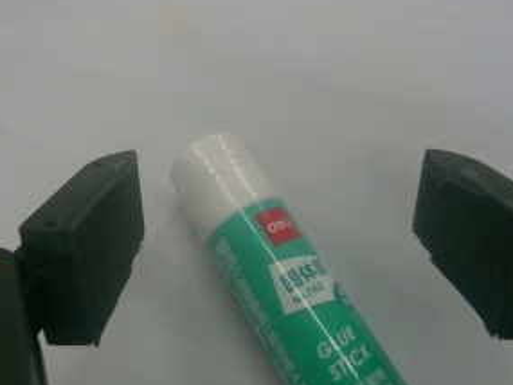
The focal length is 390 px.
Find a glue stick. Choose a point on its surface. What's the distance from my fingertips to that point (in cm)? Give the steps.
Where the fingertips would meet: at (282, 200), depth ≈ 11.2 cm
Glue stick: at (330, 360), depth ≈ 8.5 cm
Ahead = object depth - fingertip depth = 8.5 - 11.2 = -2.7 cm
Right of the fingertips ≈ 0.8 cm
Down from the fingertips ≈ 3.3 cm
Distance = sqrt(ahead^2 + right^2 + down^2) = sqrt((-2.7)^2 + 0.8^2 + 3.3^2) = 4.3 cm
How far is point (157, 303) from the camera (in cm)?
11.6
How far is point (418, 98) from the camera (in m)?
0.153
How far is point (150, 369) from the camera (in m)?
0.107
